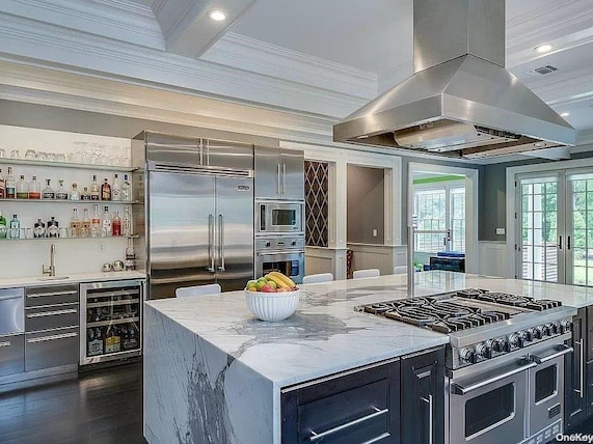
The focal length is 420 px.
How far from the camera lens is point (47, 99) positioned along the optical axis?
414 cm

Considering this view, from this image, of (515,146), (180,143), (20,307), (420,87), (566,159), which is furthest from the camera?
(566,159)

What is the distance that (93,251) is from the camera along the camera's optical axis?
14.7 feet

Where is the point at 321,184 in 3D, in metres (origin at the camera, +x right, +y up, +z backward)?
(0.45, 0.68, -7.63)

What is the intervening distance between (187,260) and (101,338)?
1.10 m

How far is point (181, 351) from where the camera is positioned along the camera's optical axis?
80.6 inches

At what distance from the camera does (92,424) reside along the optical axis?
2918mm

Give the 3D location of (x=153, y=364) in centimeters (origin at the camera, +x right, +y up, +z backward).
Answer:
(-83, -82, -243)

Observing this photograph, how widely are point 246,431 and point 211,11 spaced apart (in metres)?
2.40

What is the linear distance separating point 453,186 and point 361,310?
27.3ft

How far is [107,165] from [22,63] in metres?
1.40

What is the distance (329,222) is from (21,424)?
14.7 ft

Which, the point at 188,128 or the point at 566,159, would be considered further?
the point at 566,159

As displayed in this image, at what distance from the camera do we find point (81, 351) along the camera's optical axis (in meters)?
3.91

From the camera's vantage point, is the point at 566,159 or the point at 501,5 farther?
the point at 566,159

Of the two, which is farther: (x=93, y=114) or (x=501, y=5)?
(x=93, y=114)

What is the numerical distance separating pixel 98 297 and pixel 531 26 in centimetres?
434

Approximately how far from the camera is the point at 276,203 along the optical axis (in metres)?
5.15

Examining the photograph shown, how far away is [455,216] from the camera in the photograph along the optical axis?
985 cm

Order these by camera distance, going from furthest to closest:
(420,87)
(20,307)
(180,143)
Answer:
(180,143), (20,307), (420,87)

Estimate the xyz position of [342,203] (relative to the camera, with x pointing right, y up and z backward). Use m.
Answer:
(0.68, 0.27, -6.32)

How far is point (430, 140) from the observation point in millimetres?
2550

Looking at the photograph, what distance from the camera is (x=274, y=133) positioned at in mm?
5579
